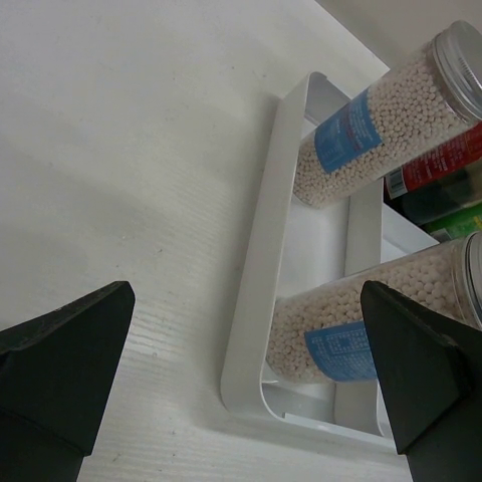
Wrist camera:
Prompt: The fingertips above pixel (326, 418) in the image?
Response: Yes

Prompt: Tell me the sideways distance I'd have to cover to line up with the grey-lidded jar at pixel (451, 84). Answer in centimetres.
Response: 11.1 cm right

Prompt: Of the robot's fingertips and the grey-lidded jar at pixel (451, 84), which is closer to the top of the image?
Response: The grey-lidded jar at pixel (451, 84)

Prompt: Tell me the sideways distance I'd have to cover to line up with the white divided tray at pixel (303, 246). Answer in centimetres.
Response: 4.1 cm right

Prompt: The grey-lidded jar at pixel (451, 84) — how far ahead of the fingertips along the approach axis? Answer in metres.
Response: Approx. 0.122 m

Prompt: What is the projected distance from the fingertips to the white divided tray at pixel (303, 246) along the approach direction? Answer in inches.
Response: Approx. 4.5 in

